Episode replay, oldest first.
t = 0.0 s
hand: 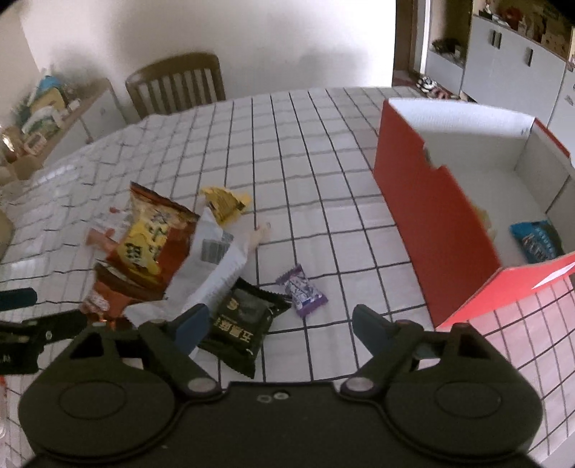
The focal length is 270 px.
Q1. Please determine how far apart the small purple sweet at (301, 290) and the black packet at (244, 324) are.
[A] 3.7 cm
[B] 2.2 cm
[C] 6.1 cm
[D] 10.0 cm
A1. [C]

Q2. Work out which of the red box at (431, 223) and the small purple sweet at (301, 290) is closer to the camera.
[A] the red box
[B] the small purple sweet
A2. [A]

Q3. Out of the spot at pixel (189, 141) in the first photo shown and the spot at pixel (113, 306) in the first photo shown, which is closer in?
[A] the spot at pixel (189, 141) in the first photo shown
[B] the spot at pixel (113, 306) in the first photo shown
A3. [B]

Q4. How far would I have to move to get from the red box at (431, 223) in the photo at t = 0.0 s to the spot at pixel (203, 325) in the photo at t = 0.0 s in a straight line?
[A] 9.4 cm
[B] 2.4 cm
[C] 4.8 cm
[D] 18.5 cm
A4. [D]

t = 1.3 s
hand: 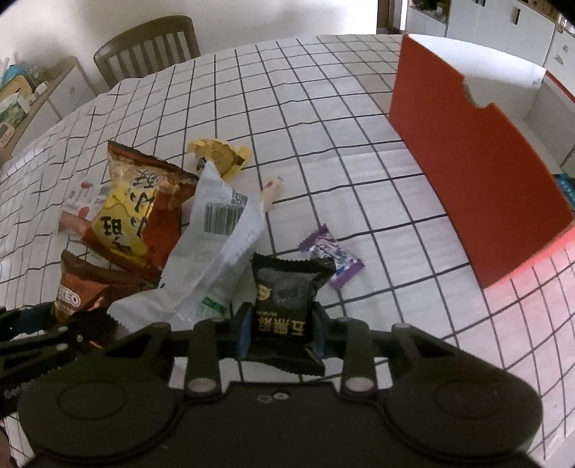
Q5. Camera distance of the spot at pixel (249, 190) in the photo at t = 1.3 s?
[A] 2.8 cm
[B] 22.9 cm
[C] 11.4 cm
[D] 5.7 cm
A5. [B]

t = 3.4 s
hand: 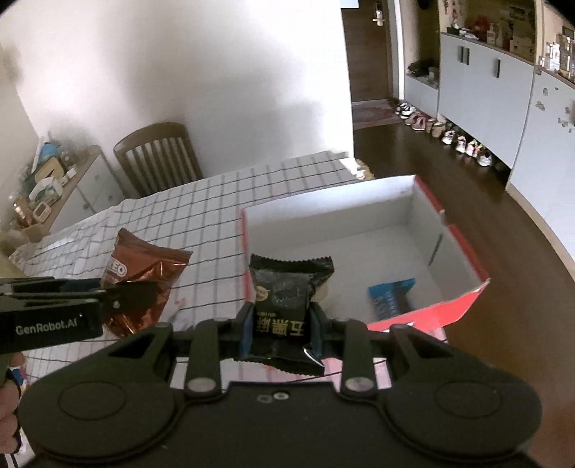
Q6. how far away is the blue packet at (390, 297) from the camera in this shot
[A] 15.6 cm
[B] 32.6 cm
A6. [B]

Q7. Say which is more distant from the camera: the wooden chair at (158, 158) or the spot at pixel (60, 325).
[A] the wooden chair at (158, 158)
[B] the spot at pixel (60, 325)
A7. [A]

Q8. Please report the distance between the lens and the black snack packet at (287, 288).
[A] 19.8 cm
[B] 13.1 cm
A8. [B]

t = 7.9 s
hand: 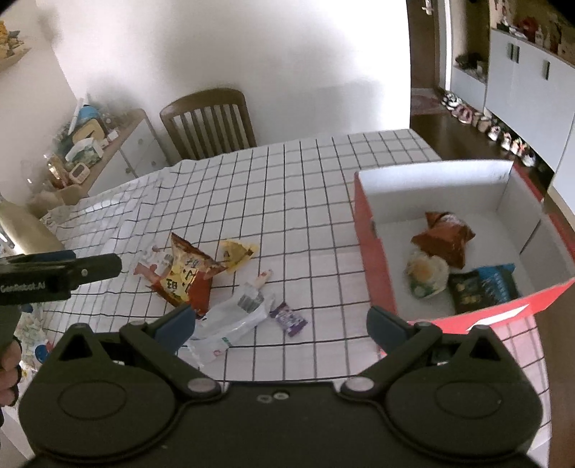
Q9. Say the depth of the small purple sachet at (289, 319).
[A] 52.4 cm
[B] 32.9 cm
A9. [B]

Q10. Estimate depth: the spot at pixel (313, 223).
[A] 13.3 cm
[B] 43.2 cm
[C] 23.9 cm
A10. [B]

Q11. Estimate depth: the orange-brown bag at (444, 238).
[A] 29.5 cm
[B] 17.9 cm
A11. [A]

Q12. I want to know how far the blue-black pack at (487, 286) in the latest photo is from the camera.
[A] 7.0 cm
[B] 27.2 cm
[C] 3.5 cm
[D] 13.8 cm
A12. [B]

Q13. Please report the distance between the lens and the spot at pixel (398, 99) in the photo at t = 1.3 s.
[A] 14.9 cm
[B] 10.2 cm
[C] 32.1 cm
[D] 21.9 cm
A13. [D]

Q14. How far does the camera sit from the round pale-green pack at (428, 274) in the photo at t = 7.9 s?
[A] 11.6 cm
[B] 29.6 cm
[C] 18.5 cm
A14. [B]

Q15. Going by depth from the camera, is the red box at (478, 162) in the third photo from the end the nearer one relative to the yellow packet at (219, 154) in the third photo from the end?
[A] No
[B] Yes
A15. [B]

